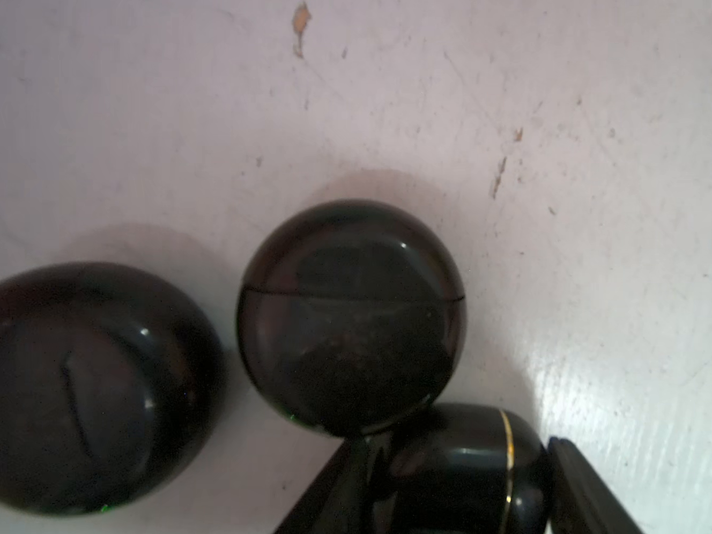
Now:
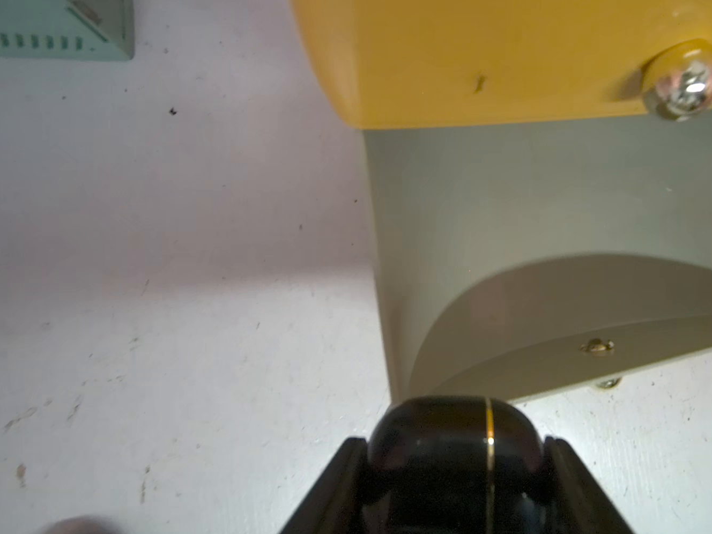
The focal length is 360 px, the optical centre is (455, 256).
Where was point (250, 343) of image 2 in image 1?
out of view
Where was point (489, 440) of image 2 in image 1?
moved
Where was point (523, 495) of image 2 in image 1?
moved
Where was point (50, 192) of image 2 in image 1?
out of view
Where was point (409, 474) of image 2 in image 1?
moved
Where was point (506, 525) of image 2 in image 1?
moved
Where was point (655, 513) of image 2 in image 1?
out of view
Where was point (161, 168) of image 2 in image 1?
out of view
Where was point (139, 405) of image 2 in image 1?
out of view
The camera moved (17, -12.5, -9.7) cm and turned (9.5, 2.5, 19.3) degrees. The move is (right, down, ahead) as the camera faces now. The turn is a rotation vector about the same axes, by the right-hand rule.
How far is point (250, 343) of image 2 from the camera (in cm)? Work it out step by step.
Match in image 1: out of view, so can't triangulate
Depth ≈ 20.8 cm
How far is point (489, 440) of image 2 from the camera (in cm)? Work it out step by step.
Match in image 1: it moved, so can't triangulate
Depth ≈ 8.0 cm
